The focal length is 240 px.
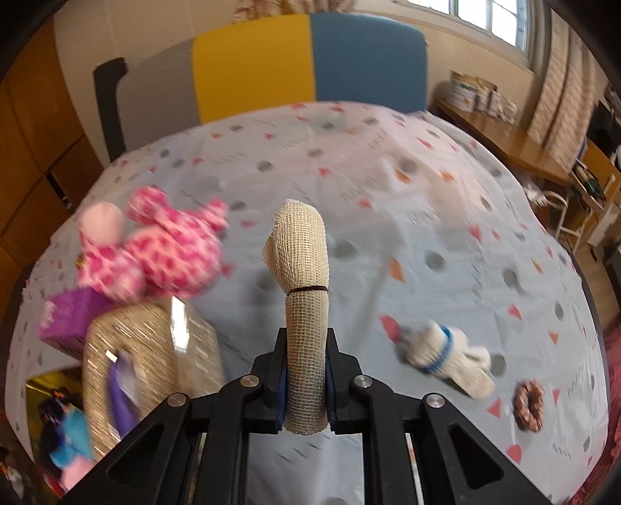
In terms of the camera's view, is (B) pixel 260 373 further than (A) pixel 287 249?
No

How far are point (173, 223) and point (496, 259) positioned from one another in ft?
1.419

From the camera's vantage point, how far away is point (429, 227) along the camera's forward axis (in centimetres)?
31.2

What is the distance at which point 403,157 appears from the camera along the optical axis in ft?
1.161

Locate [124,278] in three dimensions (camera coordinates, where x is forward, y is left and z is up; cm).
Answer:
(16.3, 15.6, -0.6)

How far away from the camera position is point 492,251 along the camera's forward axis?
28.0 centimetres

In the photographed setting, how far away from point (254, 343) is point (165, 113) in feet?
2.732

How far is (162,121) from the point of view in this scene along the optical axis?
60.7 cm

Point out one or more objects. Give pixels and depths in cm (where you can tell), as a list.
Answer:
- white glove [446, 356]: 18.8 cm
- beige mesh roll [305, 311]
- silver box [151, 350]: 14.1 cm

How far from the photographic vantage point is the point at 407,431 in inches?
2.66

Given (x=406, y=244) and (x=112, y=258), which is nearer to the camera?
(x=112, y=258)

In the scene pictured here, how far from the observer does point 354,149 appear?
0.396 metres

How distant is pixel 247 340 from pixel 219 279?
9.1 cm

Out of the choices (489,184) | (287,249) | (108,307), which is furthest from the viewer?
(489,184)

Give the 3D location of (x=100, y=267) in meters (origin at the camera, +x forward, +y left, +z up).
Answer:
(0.159, 0.188, 0.004)

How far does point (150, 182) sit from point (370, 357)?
554 millimetres

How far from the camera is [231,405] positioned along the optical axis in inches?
2.63

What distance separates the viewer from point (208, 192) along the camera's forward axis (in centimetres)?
41.5
